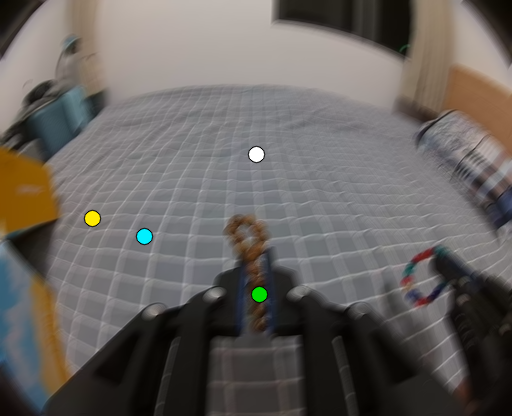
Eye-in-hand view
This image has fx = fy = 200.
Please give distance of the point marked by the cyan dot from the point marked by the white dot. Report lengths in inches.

12.8

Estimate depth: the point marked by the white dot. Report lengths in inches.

18.6

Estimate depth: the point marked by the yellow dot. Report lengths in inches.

10.7

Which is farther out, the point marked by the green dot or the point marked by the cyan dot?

point marked by the cyan dot

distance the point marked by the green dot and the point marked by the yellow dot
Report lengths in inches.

13.8

